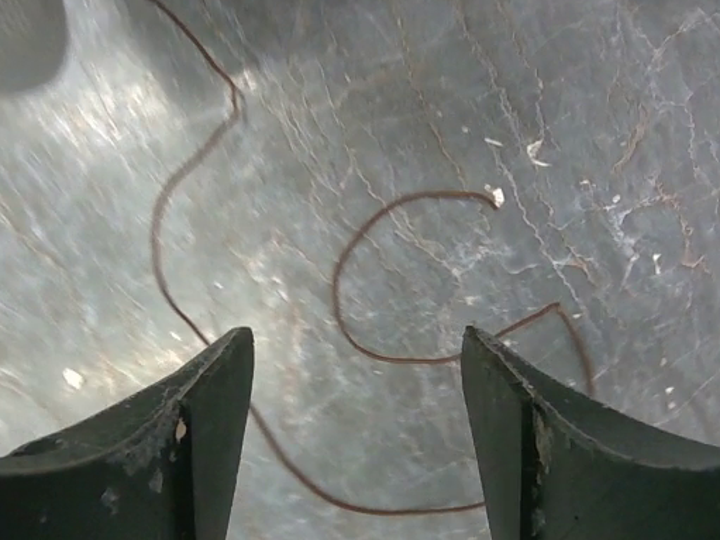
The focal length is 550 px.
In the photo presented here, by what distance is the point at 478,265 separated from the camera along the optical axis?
24.0cm

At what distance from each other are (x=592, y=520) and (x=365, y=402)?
0.599 feet

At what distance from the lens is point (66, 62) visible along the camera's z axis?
9.10 inches

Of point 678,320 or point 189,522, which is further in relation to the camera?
point 678,320

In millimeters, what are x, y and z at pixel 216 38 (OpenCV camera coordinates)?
(-60, -96, 230)

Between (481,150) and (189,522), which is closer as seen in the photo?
(189,522)

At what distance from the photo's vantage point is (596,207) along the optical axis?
23.7cm

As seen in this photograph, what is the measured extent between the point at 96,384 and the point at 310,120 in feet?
0.492

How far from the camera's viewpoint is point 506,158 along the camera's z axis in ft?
0.771

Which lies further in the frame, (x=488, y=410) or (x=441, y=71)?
(x=441, y=71)

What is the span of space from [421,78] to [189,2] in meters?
0.102

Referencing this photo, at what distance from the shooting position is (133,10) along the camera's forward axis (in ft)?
0.752

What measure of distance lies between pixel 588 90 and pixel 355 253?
120 millimetres

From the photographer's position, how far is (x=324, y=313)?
24.2cm

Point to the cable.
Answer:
[337, 306]

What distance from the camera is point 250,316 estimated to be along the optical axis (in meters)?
0.242

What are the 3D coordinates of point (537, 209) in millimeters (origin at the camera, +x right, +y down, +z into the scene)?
(77, -26, 237)

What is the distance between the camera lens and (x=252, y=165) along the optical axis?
23.5 cm
